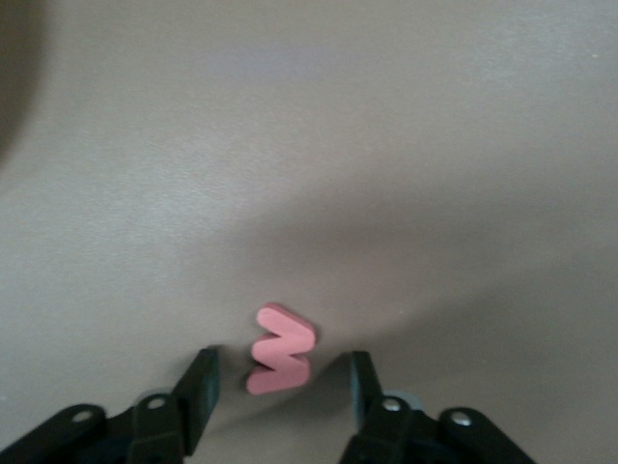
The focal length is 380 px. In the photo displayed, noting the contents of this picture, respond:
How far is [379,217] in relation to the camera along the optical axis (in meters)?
0.154

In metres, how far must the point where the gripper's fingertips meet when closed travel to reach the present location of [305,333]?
0.026

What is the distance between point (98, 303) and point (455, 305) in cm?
14.9

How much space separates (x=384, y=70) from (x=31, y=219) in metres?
0.158

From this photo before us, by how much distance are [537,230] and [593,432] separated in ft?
0.297

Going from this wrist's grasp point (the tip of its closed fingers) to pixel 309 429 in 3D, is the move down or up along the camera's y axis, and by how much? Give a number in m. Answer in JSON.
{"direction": "down", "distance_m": 0.024}

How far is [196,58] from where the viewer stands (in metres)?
0.151

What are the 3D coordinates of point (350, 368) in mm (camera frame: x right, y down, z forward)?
(16, 57, 157)

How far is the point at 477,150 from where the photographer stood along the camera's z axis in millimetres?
152

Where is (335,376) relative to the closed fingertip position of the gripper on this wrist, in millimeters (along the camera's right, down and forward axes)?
(21, 1, -6)

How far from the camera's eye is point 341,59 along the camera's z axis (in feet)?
0.494

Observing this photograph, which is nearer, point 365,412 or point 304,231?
point 365,412

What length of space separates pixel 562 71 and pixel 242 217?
14.3 cm

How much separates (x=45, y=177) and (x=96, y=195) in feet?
0.073

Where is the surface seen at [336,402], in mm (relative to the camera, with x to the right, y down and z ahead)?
(11, 72, 158)

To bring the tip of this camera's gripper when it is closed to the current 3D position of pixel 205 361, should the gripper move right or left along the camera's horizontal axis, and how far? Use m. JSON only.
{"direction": "left", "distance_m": 0.030}

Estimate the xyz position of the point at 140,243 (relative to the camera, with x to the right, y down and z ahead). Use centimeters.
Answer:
(-7.1, 0.4, 15.5)

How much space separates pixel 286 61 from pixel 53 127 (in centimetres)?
9.9

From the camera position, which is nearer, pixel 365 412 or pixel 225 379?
pixel 365 412

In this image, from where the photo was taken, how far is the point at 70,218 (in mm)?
154

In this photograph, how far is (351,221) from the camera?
15.4 cm

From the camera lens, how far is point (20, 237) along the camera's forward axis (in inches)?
6.08

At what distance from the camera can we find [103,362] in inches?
6.19

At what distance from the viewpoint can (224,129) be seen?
15.2 centimetres

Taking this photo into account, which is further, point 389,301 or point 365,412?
point 389,301
